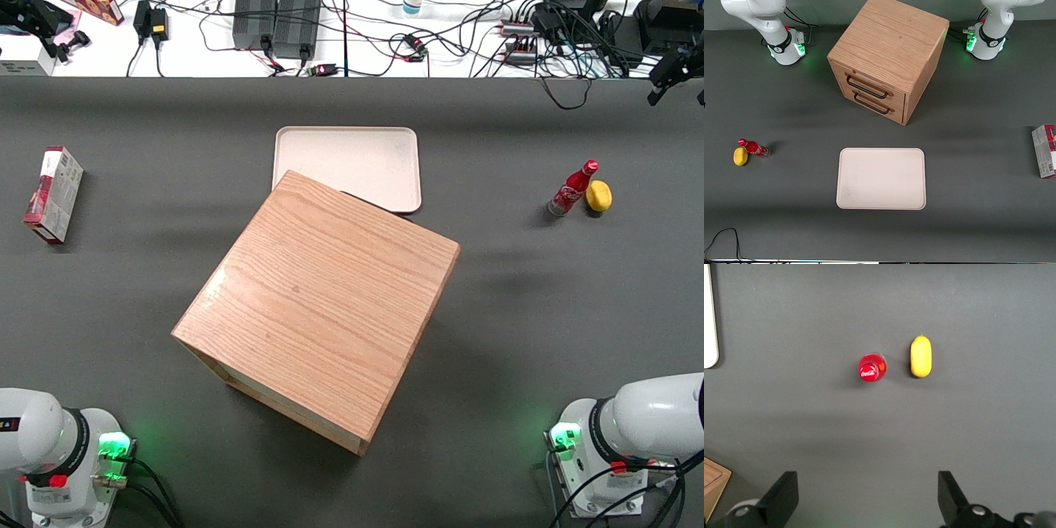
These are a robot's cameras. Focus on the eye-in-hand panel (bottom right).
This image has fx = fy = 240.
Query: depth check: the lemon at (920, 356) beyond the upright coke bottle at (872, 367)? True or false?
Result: True.
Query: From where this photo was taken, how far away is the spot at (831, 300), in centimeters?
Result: 51.4 cm.
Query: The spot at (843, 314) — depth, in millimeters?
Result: 520 mm.
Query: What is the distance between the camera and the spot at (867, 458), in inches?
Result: 23.2 in.
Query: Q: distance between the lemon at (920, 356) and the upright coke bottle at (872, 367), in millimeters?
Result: 165 mm.
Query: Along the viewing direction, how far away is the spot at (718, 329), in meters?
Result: 0.533 m.
